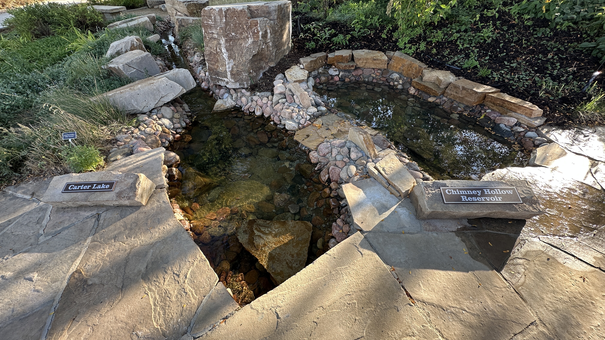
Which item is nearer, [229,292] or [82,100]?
[229,292]

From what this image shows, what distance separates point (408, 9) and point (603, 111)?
3321mm

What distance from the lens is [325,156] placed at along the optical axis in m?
3.37

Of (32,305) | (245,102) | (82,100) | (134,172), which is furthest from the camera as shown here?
(245,102)

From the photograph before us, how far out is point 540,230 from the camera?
220cm

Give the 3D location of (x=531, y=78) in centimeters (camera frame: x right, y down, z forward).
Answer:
(369, -147, 397)

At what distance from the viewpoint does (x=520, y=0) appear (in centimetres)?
468

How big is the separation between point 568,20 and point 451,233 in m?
4.72

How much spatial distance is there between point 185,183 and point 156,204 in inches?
25.1

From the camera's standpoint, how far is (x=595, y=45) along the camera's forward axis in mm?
3732

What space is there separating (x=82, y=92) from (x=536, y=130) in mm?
6820

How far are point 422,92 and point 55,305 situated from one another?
5.48 meters

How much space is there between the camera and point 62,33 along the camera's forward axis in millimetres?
6199

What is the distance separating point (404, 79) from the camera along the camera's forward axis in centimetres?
488

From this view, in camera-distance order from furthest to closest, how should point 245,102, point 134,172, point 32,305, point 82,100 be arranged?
point 245,102
point 82,100
point 134,172
point 32,305

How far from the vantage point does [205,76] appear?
514 centimetres

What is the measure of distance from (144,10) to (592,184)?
41.8ft

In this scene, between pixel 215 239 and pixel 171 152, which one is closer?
pixel 215 239

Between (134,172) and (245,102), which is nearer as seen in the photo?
(134,172)

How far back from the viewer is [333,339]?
5.12 feet

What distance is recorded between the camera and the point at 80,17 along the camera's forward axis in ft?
21.9

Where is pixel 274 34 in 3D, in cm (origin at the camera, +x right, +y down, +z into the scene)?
(-51, -245, 445)

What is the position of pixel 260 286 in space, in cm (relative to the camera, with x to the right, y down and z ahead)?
(-37, 104, 220)
